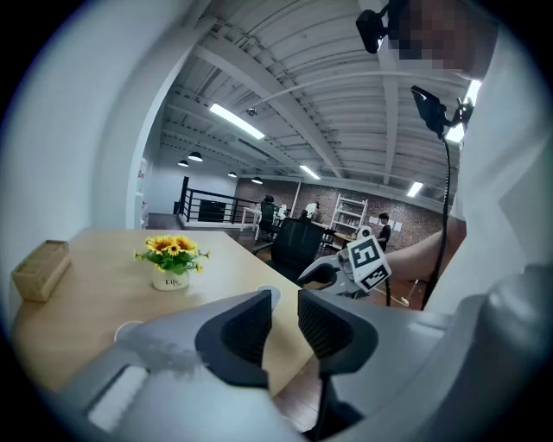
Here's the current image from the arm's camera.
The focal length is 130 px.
the spot at column 298, row 130-the spot at column 313, row 110 closer to camera:
the spot at column 313, row 110
est. distance the spot at column 313, row 110 to the spot at column 172, row 209:
4.87 meters
nearer to lens (the spot at column 322, row 217 / the spot at column 292, row 305):
the spot at column 292, row 305
